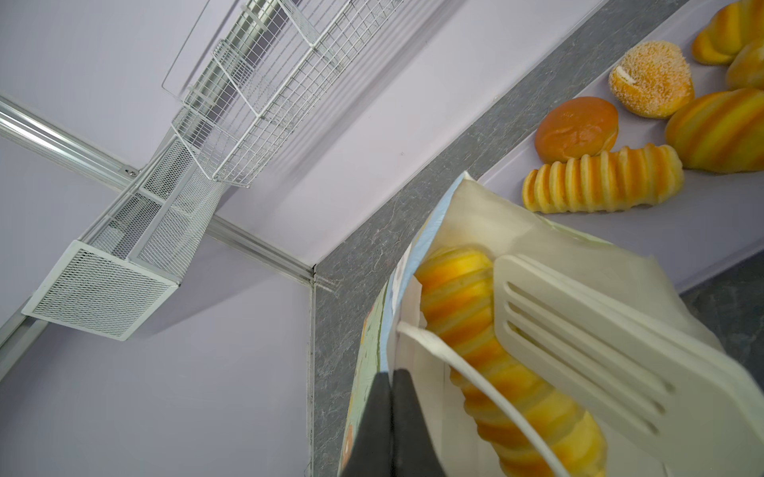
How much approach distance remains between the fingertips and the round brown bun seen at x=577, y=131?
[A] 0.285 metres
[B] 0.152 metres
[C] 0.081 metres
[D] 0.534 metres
[A]

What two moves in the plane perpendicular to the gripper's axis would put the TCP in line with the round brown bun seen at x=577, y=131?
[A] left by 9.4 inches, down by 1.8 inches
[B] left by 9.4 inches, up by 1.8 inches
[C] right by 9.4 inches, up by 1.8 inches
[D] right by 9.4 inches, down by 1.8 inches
[C]

